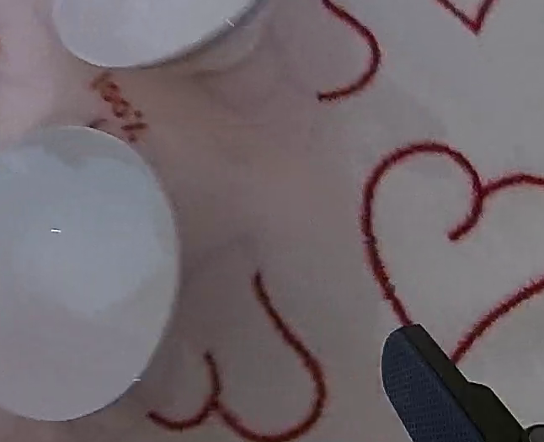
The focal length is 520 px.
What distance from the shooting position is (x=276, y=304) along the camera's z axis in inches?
8.42

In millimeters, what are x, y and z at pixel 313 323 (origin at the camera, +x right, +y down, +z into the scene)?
(18, 41, 208)

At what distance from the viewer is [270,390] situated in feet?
0.674

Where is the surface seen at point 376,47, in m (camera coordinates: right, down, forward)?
(0.050, -0.077, 0.225)

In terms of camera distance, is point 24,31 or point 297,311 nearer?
point 297,311

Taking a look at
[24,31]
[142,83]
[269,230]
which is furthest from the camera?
[24,31]

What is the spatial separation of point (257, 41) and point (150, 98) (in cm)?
6.2

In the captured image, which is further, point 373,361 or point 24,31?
point 24,31

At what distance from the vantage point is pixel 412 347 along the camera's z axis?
0.101m

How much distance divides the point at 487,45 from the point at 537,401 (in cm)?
14.9

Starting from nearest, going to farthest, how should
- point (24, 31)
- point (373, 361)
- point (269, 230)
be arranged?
1. point (373, 361)
2. point (269, 230)
3. point (24, 31)

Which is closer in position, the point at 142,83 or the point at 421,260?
the point at 421,260

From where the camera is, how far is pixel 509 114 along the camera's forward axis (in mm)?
202

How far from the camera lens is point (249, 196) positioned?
22.8 cm

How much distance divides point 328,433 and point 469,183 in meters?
0.113

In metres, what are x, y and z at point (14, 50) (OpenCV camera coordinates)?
(-0.162, -0.110, 0.291)

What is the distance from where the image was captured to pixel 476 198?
20.0 cm

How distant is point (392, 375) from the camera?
0.358 ft

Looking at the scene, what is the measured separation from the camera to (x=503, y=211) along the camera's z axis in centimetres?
19.6

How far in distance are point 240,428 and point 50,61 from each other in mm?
231

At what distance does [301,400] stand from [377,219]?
7.8 centimetres

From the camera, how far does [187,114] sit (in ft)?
0.805

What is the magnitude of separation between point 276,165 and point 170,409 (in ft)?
0.381
